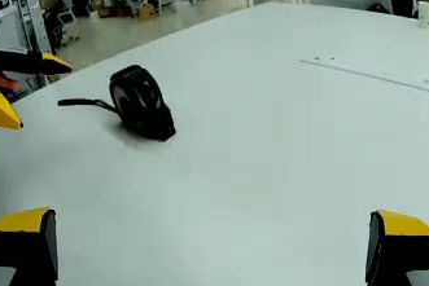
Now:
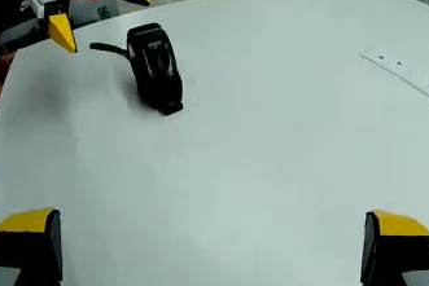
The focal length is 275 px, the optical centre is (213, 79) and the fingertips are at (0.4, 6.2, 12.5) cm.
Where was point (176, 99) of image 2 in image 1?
[171, 125]
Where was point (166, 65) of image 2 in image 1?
[156, 98]
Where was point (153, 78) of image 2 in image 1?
[147, 111]
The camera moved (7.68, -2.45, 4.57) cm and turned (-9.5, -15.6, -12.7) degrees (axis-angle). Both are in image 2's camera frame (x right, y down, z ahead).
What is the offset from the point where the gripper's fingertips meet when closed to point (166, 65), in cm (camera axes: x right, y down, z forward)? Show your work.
Match in image 1: (156, 98)
Lens distortion: small
Without the rotation = (156, 98) rotated by (9.5, 15.6, 12.7) degrees = (233, 48)
Shift in x = 233 - 166 = 67 px
Pixels from centre = 233 - 213 = 20 px
Depth = (focal length · move right - pixels from centre · move ahead) / shift = (275 · 7.68 - 20 · 4.57) / 67 = (2112 - 91.4) / 67 = 2020.6 / 67 = 30.2 cm
Right of the camera = (x - centre x) · depth / focal length = (166 - 213) · 30.2 / 275 = -5.2 cm
Down from the camera = (y - centre y) · depth / focal length = (65 - 79) · 30.2 / 275 = -1.5 cm
From the fingertips = (right, down, depth) - fingertips = (-5.2, -1.5, 30.2) - (0.4, 6.2, 12.5) = (-5.6, -7.7, 17.7) cm
Would closing now pinch that exact spot? no
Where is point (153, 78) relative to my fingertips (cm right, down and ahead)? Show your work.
Match in image 1: (147, 111)
Lens distortion: small
Without the rotation = (147, 111) rotated by (9.5, 15.6, 12.7) degrees = (223, 58)
Shift in x = 223 - 153 = 70 px
Pixels from centre = 223 - 213 = 10 px
Depth = (focal length · move right - pixels from centre · move ahead) / shift = (275 · 7.68 - 10 · 4.57) / 70 = (2112 - 45.7) / 70 = 2066.3 / 70 = 29.5 cm
Right of the camera ≈ -6.6 cm
Down from the camera ≈ -0.1 cm
From the fingertips = (right, down, depth) - fingertips = (-6.6, -0.1, 29.5) - (0.4, 6.2, 12.5) = (-7.0, -6.3, 17.0) cm
Would closing now pinch that exact spot? no
